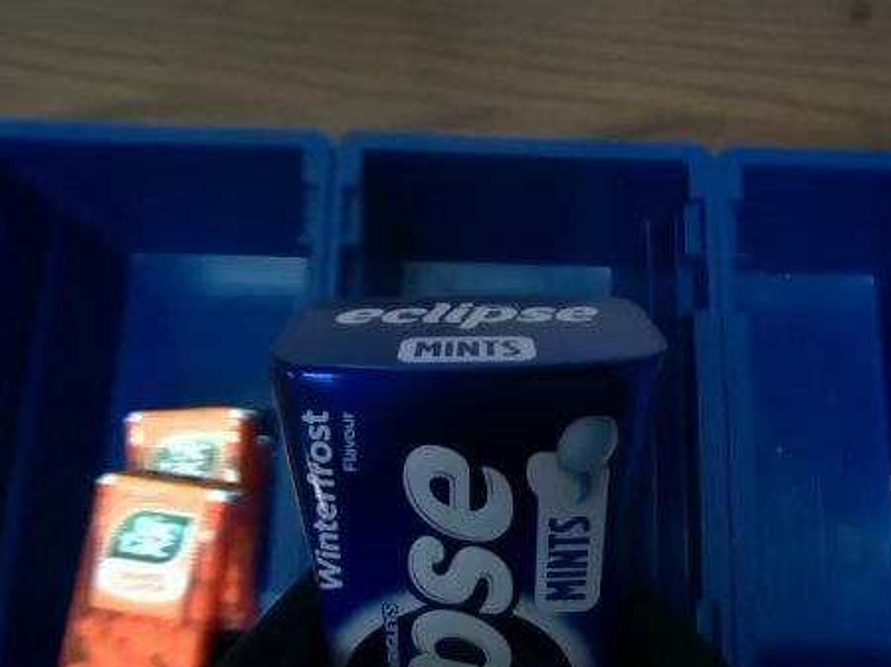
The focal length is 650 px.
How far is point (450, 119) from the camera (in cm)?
26.2
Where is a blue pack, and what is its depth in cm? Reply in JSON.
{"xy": [466, 404], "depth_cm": 5.6}
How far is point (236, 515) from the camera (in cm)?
19.1
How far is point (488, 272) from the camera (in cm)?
24.4
